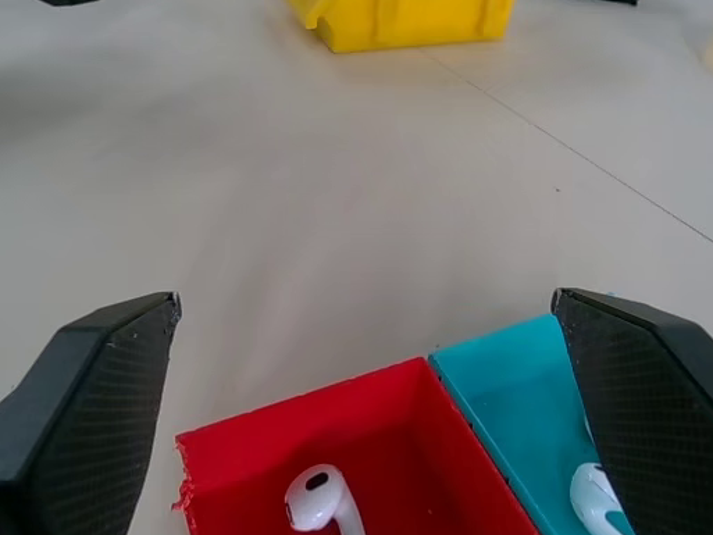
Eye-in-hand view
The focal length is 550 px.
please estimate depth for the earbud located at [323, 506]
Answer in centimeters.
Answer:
~15.1 cm
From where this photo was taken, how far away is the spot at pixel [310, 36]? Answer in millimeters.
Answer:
~428 mm
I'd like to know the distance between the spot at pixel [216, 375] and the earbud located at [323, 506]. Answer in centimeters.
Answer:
~6.3 cm
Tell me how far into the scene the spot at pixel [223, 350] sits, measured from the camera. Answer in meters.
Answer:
~0.199 m
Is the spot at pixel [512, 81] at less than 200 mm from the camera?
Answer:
no
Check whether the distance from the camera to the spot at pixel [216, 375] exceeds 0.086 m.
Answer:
yes
